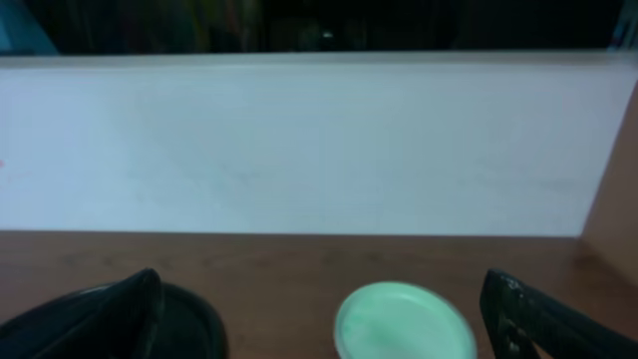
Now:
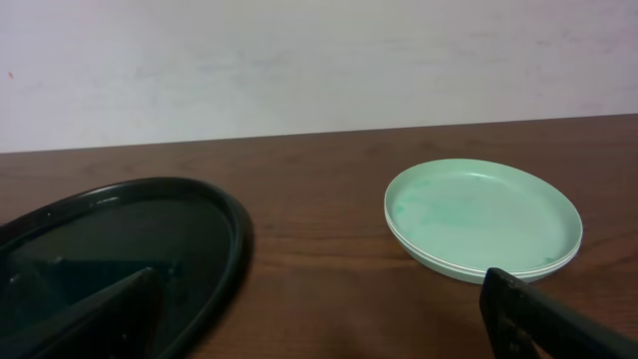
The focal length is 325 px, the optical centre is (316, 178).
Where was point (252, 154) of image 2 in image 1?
[226, 253]
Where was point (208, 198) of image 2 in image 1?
[187, 305]
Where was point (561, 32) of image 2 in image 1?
[475, 177]
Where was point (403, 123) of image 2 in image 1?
[356, 231]
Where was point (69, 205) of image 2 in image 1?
[54, 308]
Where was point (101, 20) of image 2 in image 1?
[102, 130]
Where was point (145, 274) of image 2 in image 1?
on the gripper
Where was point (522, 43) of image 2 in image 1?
[448, 182]
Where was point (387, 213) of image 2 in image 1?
[337, 335]
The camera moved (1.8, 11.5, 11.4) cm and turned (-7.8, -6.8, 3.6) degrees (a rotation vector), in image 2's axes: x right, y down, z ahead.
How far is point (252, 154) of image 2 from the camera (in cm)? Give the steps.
Match in image 1: (226, 253)
Lens distortion: small
Without the rotation = (226, 253) rotated by (7.8, 6.8, -3.6) degrees = (271, 210)
Shift in y = 210 - 154 = 56 px
Pixels from centre = 210 - 178 = 32 px
Depth = (focal length · move down - pixels from centre · move ahead) / shift = (325 · 11.5 - 32 · 11.4) / 56 = (3737.5 - 364.8) / 56 = 3372.7 / 56 = 60.2 cm
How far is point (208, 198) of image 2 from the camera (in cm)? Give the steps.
Match in image 1: (187, 305)
Lens distortion: small
Without the rotation = (187, 305) rotated by (7.8, 6.8, -3.6) degrees = (240, 259)
Shift in y = 259 - 198 = 61 px
Pixels from centre = 259 - 178 = 81 px
Depth = (focal length · move down - pixels from centre · move ahead) / shift = (325 · 11.5 - 81 · 11.4) / 61 = (3737.5 - 923.4) / 61 = 2814.1 / 61 = 46.1 cm
